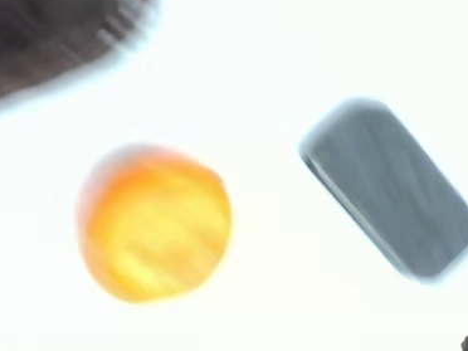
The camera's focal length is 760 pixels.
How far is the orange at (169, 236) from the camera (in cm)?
34.5
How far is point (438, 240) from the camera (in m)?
0.422
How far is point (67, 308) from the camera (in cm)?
35.8
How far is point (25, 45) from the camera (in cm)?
32.0
